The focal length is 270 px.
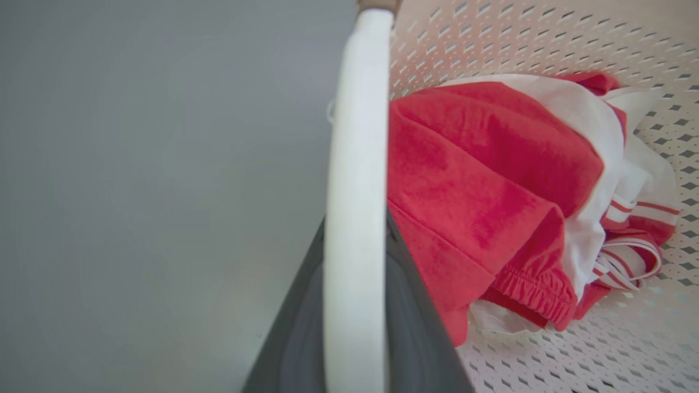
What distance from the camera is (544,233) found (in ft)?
0.47

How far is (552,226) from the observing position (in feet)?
0.47
